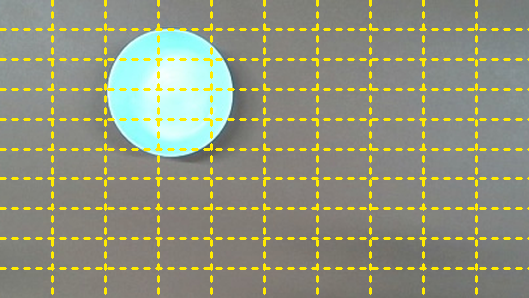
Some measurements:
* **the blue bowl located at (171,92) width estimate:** 12 cm
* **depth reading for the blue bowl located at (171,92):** 52 cm
